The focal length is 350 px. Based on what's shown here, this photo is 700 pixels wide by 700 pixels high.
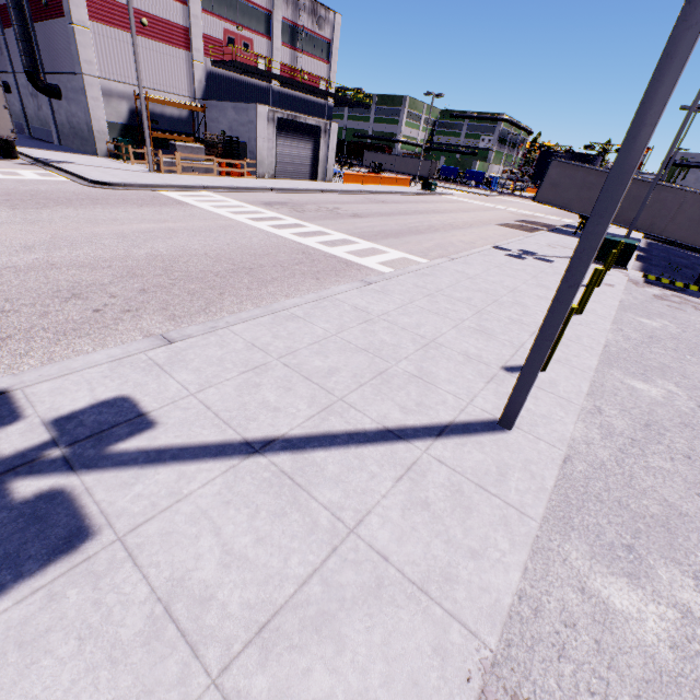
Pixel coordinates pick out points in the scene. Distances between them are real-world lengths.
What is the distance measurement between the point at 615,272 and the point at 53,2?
3746 centimetres

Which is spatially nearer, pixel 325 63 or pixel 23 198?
pixel 23 198

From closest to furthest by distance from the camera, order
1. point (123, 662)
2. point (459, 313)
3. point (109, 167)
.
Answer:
point (123, 662)
point (459, 313)
point (109, 167)

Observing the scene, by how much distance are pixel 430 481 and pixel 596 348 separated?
5.70m

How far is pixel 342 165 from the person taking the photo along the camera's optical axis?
7225 centimetres

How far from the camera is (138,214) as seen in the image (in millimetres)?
12938

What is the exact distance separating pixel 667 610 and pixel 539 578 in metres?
1.03

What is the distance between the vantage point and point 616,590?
118 inches

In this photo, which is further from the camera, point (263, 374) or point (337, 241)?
point (337, 241)

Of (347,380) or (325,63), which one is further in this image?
(325,63)

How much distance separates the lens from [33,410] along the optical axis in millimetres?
3666

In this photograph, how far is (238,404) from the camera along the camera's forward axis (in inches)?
165

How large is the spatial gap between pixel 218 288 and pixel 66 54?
30226mm

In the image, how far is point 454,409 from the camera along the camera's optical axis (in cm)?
468

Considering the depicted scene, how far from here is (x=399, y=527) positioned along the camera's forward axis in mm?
3066

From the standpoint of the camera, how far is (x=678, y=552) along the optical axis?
134 inches

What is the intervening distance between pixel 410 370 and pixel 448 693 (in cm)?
374

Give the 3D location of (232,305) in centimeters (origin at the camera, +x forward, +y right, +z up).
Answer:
(720, -242, 91)

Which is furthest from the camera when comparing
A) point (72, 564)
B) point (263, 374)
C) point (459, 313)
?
point (459, 313)

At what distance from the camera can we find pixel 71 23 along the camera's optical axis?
22.1 meters

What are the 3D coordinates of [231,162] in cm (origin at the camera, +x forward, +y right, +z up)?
(2533, -859, 1357)

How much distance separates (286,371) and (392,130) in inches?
3561

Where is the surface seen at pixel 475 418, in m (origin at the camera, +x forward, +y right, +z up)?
(4.57, 1.64, -0.89)
